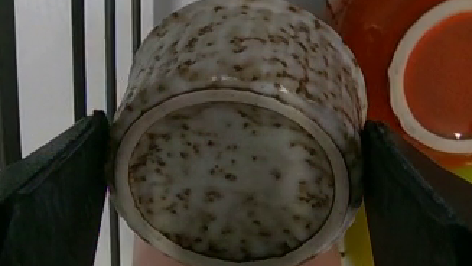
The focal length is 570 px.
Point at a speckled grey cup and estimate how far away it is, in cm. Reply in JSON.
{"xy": [236, 171], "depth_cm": 13.1}
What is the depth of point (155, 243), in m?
0.14
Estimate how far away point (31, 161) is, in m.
0.11
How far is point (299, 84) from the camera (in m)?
0.13
